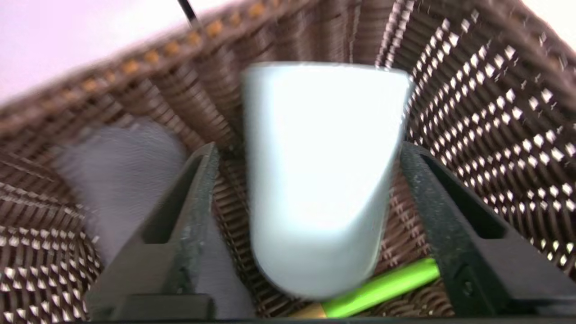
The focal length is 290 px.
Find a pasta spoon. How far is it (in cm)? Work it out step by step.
Pixel: (382, 288)
Edge pixels: (361, 286), (370, 307)
Size in pixels = sqrt((370 - 361)^2 + (307 - 286)^2) = 23 px
Actual size ≈ 1.3 cm
Depth = focal length * actual size / size in pixels = 290 * 1.3 / 23 = 16.4 cm
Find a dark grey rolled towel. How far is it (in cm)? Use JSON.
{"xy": [121, 180], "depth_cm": 14.8}
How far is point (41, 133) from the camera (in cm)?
13.4
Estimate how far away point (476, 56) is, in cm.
13.9
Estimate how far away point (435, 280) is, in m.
0.17
